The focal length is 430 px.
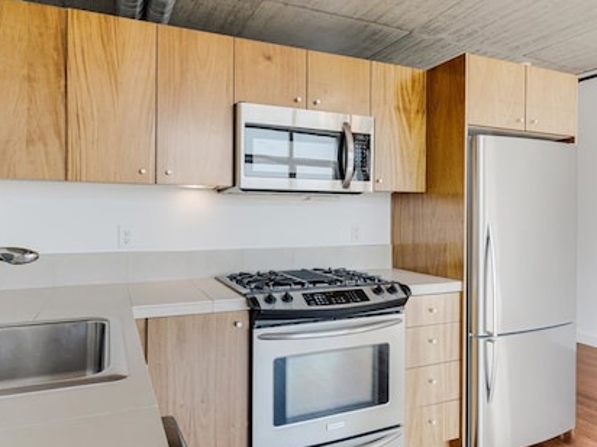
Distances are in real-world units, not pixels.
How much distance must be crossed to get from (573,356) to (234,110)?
2.49 meters

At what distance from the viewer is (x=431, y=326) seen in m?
2.37

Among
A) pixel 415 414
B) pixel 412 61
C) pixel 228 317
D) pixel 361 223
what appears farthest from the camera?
pixel 412 61

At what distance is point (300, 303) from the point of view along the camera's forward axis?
198cm

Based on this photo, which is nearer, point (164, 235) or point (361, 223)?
point (164, 235)

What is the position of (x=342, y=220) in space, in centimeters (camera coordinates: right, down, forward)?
(30, -2, 292)

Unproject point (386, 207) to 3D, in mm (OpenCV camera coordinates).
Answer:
(618, -116, 3057)

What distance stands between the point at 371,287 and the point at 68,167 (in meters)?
1.52

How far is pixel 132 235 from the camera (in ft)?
7.68

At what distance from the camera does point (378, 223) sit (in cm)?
304

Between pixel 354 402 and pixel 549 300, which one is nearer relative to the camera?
pixel 354 402

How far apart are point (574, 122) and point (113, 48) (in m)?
2.72

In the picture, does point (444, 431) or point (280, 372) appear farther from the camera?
point (444, 431)

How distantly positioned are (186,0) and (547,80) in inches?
87.4

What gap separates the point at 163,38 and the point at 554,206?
2.36 metres

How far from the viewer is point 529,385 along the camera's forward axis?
8.14 feet

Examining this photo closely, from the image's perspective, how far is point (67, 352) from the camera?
152 centimetres

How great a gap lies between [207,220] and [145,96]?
0.79 metres

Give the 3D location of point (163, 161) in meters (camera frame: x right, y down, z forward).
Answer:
(-0.65, -0.30, 2.07)

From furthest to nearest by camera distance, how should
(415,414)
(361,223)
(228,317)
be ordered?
1. (361,223)
2. (415,414)
3. (228,317)

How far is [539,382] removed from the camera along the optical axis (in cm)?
251

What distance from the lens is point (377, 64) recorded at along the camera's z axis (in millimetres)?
2566

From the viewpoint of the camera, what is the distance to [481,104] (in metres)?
2.45
